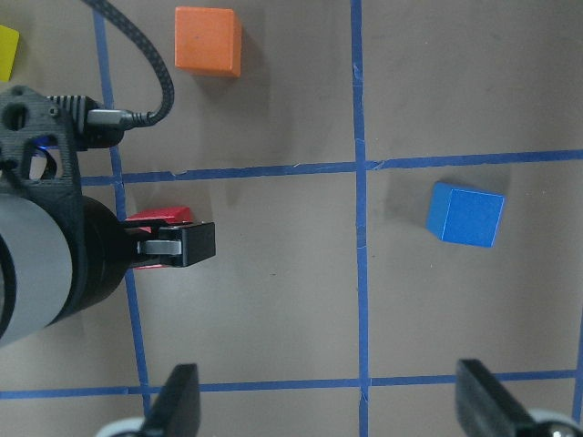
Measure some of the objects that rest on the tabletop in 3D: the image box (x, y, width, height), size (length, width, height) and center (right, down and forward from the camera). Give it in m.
- blue cube: [426, 182, 79, 66]; [0.054, 0.051, 0.050]; [0.160, -0.006, 0.404] m

